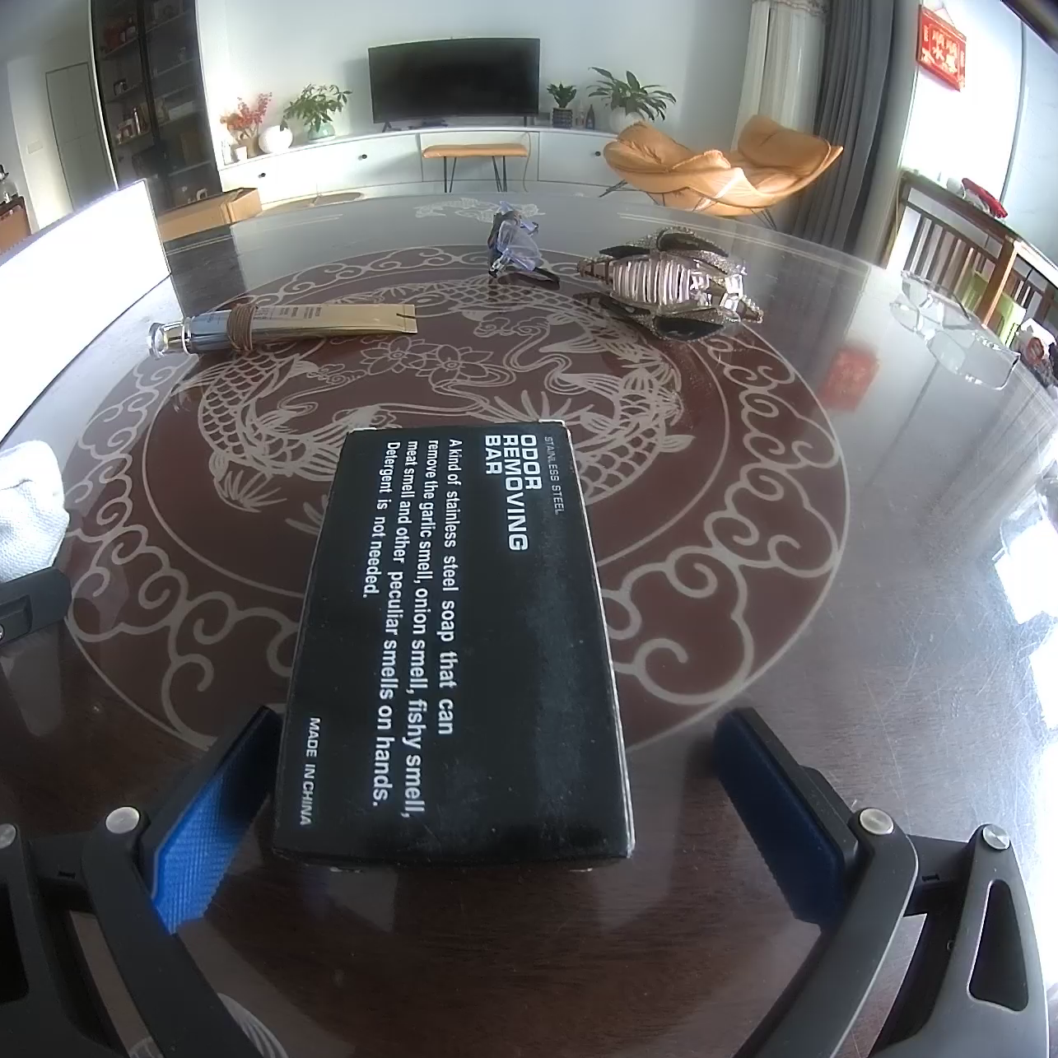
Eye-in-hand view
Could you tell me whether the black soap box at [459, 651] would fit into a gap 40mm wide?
no
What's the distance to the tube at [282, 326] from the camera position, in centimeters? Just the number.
21.8
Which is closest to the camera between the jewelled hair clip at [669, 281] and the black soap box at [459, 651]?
black soap box
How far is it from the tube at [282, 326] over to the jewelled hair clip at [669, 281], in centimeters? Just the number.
19.4
